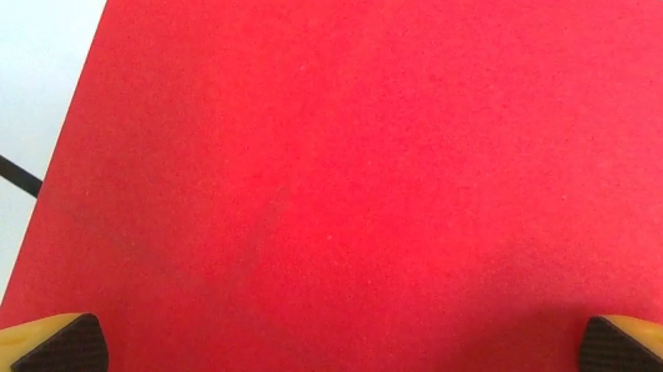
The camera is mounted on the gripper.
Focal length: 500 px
In the pointing direction, the distance still to close between the jaws and the red paper sheet seen at (360, 169) is 0.9 inches.
Aligning the claw with the red paper sheet seen at (360, 169) in the end effector's frame takes 0.1 inches right and 1.0 inches up.
